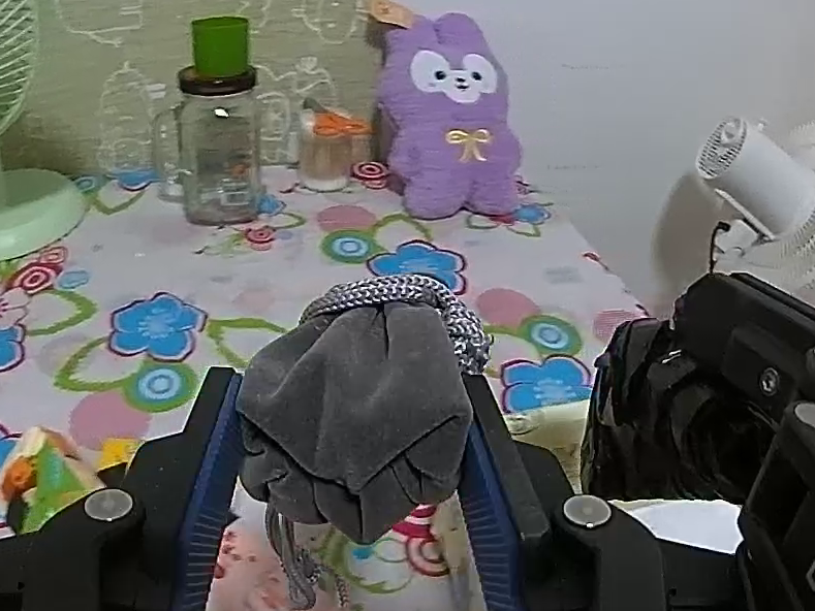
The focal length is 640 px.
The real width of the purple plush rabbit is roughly 12 centimetres.
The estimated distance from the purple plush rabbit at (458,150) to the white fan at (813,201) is 48 centimetres.
